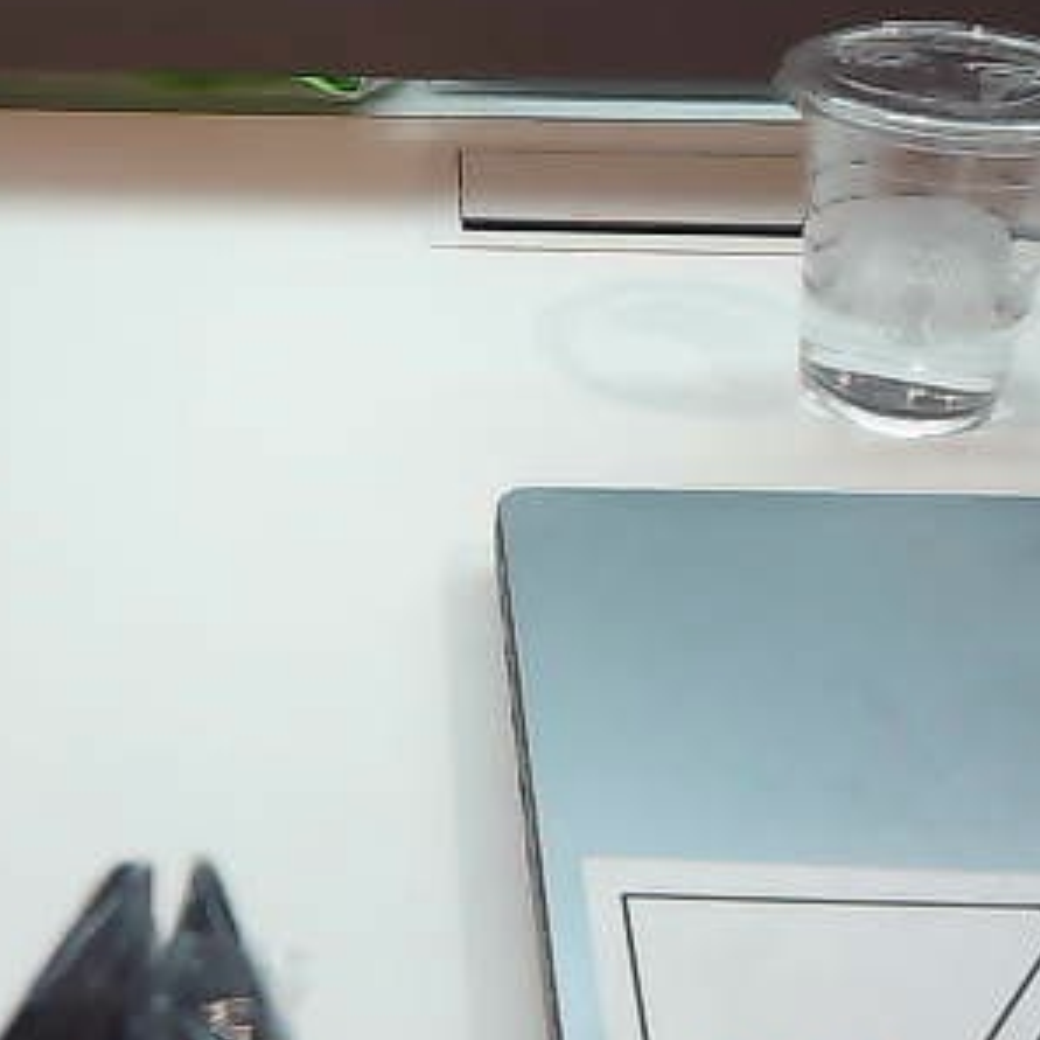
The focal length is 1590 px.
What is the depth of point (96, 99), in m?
0.767
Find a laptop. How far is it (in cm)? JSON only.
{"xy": [947, 810], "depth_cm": 31.2}
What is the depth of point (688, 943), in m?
0.283
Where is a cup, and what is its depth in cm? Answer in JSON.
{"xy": [947, 131], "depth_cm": 43.2}
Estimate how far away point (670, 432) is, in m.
0.486
